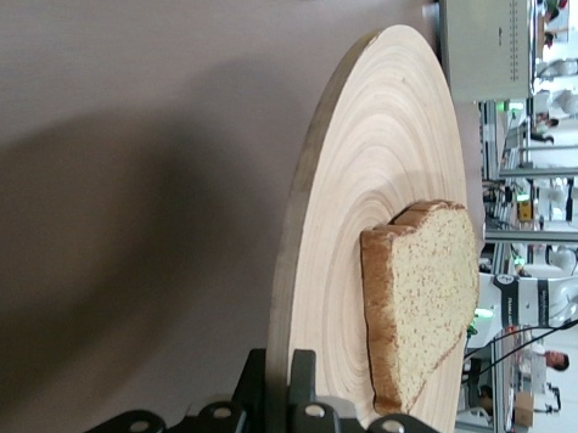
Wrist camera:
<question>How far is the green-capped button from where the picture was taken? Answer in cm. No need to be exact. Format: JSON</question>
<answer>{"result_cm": null}</answer>
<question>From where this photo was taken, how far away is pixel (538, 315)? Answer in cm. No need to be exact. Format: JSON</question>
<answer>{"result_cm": 103}</answer>
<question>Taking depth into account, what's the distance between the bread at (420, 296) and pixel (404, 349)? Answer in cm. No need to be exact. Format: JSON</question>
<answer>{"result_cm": 4}</answer>
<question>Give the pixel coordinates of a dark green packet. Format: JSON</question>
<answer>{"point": null}</answer>
